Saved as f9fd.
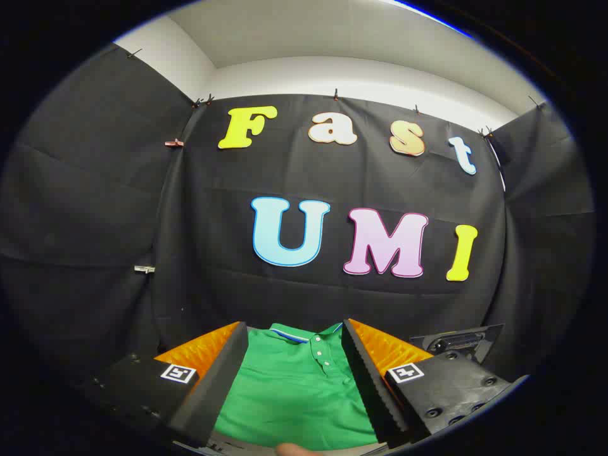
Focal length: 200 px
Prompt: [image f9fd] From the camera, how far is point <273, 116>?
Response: The depth is 38.5 inches.

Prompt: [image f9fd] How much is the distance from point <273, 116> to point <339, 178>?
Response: About 22.8 inches, straight-line.

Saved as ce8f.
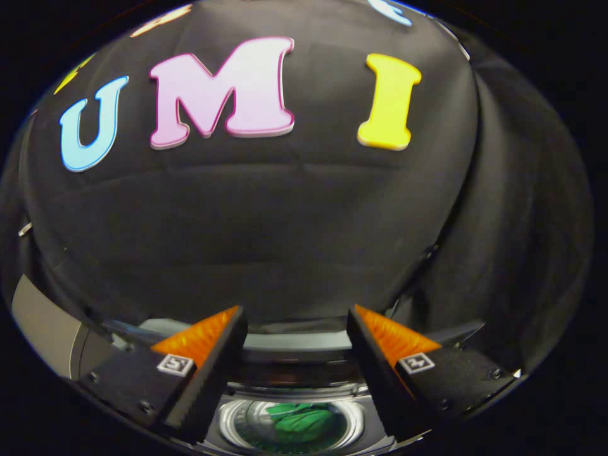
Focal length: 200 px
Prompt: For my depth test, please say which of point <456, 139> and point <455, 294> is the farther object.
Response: Farther: point <455, 294>

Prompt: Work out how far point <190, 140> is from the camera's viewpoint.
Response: Its depth is about 15.8 inches.

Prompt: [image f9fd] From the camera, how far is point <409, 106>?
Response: It's 37.1 inches away.

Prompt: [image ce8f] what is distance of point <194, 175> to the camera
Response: Maybe 17.9 inches.

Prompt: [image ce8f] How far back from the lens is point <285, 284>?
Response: Approximately 27.0 inches.

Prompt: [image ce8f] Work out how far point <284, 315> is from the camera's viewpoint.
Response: Close to 31.2 inches.

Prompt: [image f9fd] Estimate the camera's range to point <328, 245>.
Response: Depth: 33.6 inches.

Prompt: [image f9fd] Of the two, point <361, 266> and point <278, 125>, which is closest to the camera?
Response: Point <361, 266> is nearer.

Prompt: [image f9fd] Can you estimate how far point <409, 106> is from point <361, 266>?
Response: Looks like 46.6 inches.

